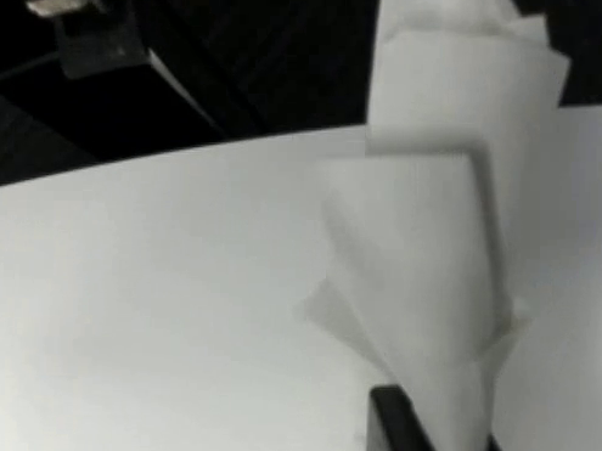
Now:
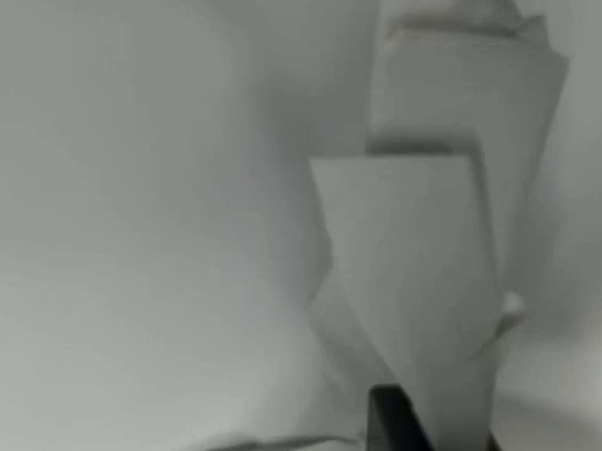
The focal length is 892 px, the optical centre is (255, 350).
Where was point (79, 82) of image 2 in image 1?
[312, 349]
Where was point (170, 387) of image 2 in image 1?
out of view
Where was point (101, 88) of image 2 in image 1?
[328, 356]
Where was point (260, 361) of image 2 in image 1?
out of view
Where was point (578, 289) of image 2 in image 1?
out of view
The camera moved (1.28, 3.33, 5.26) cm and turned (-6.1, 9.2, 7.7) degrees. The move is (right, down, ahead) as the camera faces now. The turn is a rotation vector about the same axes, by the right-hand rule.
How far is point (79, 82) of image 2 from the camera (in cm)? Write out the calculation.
In image 1: (312, 349)
Lens distortion: small
Without the rotation = (312, 349) rotated by (6.1, -9.2, -7.7) degrees = (162, 256)
Parallax in y = 256 - 82 = 174 px
Pixels from centre = 256 - 350 = -94 px
Depth = (focal length × move down - pixels from centre × move ahead) / parallax = (892 × 3.33 - (-94) × 5.26) / 174 = (2970.36 - (-494.44)) / 174 = 3464.8 / 174 = 19.9 cm
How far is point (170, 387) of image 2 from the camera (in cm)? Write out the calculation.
In image 1: out of view, so can't triangulate
Estimated depth ≈ 20.0 cm
